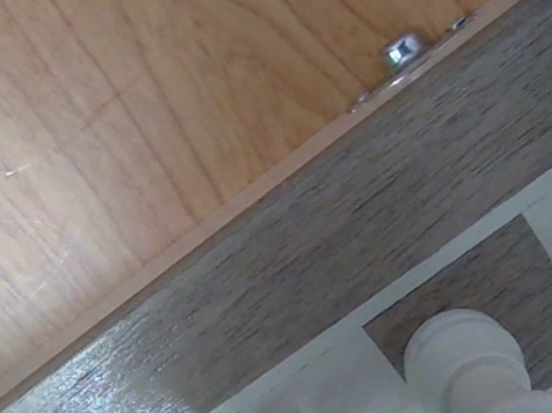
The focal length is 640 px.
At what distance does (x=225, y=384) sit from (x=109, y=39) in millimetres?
64

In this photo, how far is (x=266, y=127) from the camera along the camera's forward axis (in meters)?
0.121

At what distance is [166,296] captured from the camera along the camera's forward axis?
0.101 m

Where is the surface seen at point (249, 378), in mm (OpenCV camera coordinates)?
(-4, 29, 104)

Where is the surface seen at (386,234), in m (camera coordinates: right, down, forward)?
(0.017, 0.005, 0.100)

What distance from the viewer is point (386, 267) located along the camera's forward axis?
0.102m

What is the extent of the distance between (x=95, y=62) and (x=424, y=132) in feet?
0.197

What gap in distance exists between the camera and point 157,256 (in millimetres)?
123

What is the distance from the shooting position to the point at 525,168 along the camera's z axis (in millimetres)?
99

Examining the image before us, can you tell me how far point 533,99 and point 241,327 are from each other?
57 mm

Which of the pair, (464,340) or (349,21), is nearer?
(464,340)

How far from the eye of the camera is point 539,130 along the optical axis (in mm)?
98

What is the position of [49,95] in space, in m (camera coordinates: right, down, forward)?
(-0.041, -0.020, 0.119)

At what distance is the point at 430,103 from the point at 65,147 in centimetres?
6.6

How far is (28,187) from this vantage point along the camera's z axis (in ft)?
0.398

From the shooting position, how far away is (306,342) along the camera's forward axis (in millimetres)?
103

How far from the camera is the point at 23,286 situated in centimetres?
12.5

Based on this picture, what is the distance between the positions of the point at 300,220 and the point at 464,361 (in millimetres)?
32
